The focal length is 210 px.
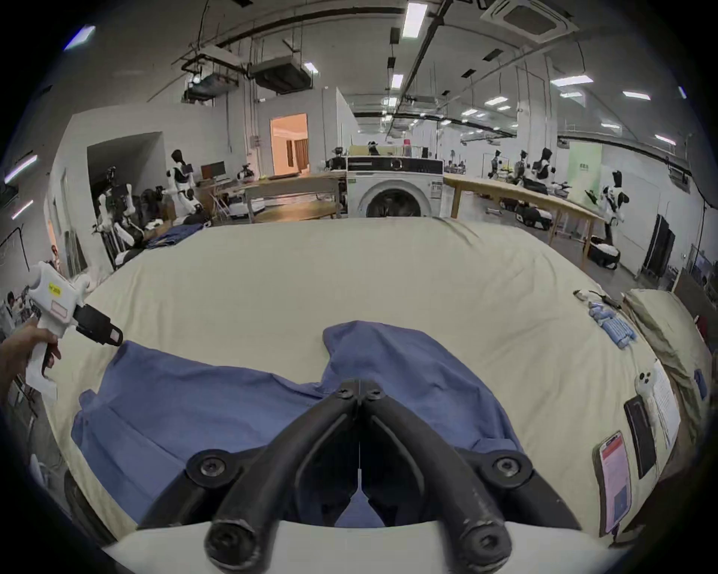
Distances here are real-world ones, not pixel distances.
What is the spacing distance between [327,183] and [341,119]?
5662mm

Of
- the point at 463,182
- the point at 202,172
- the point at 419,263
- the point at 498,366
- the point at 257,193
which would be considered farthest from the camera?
the point at 202,172

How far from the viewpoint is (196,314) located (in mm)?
347

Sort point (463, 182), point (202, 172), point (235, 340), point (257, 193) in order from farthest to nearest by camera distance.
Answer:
point (202, 172)
point (257, 193)
point (463, 182)
point (235, 340)

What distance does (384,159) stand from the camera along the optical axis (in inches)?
42.63

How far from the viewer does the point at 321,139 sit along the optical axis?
4918mm

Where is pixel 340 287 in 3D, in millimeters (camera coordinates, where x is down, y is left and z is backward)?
(1, 37, -422)

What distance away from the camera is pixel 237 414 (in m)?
0.195

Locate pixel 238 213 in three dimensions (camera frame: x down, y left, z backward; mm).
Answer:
(-1313, 2148, -3261)

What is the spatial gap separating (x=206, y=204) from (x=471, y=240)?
4.859m

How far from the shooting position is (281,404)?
0.698 ft

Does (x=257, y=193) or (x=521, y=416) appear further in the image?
(x=257, y=193)

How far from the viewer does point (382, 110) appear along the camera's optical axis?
581.5 cm

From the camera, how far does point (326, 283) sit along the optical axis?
438 millimetres

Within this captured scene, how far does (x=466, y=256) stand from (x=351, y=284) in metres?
0.340

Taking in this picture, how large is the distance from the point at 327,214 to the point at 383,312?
1346mm

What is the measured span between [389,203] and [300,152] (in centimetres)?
577.5

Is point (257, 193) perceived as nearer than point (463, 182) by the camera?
No

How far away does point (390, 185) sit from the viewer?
3.821 ft

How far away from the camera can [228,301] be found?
1.269 ft

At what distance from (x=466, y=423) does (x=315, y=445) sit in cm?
19.7

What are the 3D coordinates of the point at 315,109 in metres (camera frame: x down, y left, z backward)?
(-4.845, 1.193, -4.385)

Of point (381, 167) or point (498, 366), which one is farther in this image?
point (381, 167)
